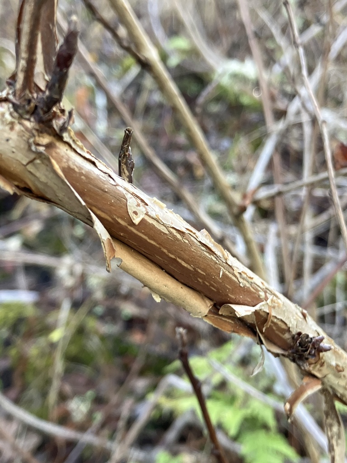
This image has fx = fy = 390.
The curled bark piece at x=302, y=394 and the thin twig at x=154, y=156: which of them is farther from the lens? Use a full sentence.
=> Of the curled bark piece at x=302, y=394 and the thin twig at x=154, y=156, the one with the larger depth is the thin twig.
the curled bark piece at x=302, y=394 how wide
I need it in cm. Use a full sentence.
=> Width-wise, the curled bark piece at x=302, y=394 comes in at 0.3 centimetres.
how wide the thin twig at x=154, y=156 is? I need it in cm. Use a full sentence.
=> To grasp the thin twig at x=154, y=156, the gripper must open about 0.5 centimetres.
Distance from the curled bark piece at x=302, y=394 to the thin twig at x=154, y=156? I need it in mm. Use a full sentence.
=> The curled bark piece at x=302, y=394 lies at a distance from the thin twig at x=154, y=156 of about 133 millimetres.
